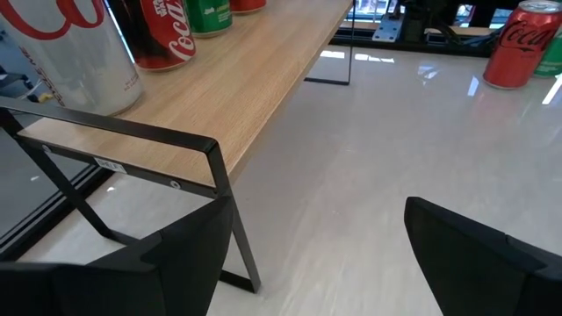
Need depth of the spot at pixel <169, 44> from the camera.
270 millimeters
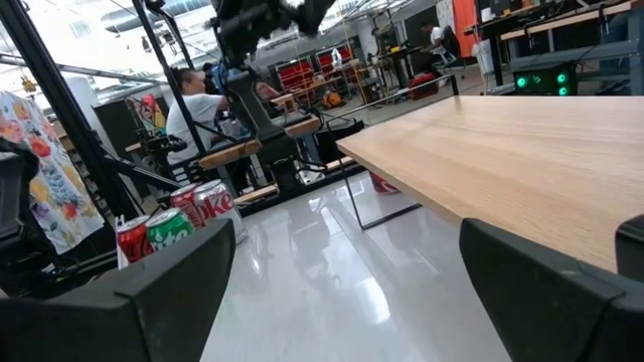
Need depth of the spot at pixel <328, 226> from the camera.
581 millimeters
